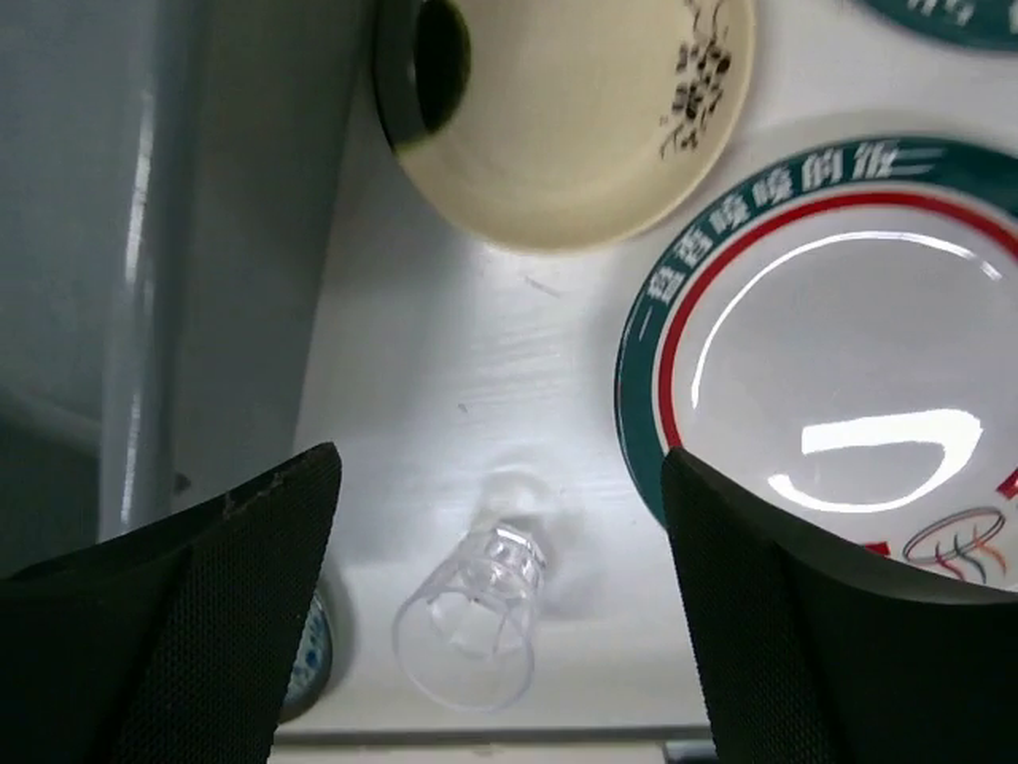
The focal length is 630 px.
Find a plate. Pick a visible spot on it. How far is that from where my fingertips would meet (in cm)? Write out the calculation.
Where the fingertips would meet: at (498, 457), depth ~ 14.9 cm
Plate: at (552, 126), depth ~ 26.1 cm
Ahead = object depth - fingertip depth = 26.1 - 14.9 = 11.2 cm
Right of the fingertips ~ 1.8 cm
Down from the fingertips ~ -12.4 cm
Distance = sqrt(ahead**2 + right**2 + down**2) = sqrt(11.2**2 + 1.8**2 + (-12.4)**2) = 16.8 cm
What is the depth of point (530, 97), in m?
0.26
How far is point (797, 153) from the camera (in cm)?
24.5
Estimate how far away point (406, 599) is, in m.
0.35
